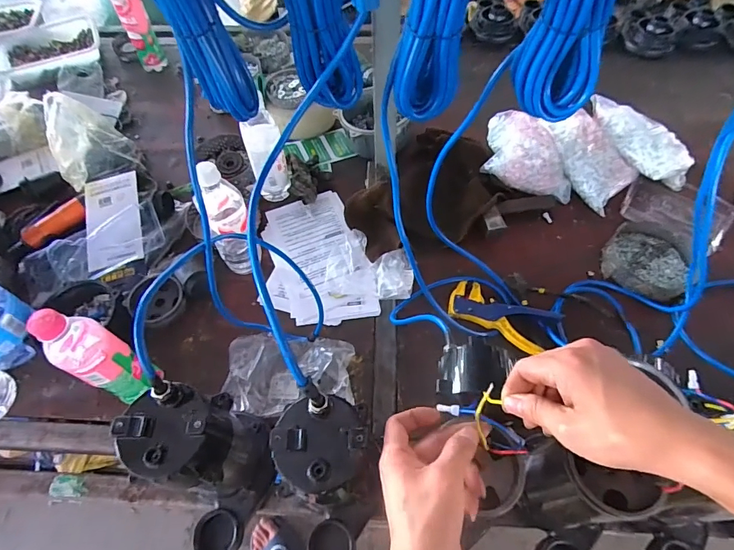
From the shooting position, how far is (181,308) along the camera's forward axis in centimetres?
69.2

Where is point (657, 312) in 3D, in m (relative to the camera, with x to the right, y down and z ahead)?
(0.467, 0.060, 0.681)

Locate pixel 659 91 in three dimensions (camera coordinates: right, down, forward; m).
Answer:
(0.730, -0.460, 1.058)

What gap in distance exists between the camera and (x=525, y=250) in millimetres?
792

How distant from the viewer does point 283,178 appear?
79.0cm

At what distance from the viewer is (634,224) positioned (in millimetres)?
763

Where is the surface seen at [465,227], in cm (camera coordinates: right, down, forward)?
(18.6, -9.1, 78.9)

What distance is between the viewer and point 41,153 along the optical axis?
0.910 meters

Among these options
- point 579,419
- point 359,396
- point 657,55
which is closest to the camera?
point 579,419

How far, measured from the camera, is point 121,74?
1119mm

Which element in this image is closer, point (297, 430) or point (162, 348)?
point (297, 430)

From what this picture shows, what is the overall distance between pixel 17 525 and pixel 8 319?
3.448 feet

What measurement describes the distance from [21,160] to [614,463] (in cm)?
115.8

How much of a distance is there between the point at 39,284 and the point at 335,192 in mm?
575

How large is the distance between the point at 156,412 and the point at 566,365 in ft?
1.174

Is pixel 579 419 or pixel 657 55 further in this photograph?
pixel 657 55

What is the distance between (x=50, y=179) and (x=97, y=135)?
0.450 ft

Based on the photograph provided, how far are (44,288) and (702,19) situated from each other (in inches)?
63.75

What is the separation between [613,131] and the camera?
0.848 meters

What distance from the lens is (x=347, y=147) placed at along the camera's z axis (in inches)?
35.93

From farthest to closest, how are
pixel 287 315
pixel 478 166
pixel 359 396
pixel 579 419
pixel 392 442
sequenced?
pixel 478 166 → pixel 287 315 → pixel 359 396 → pixel 392 442 → pixel 579 419

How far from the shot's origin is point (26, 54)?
42.78 inches
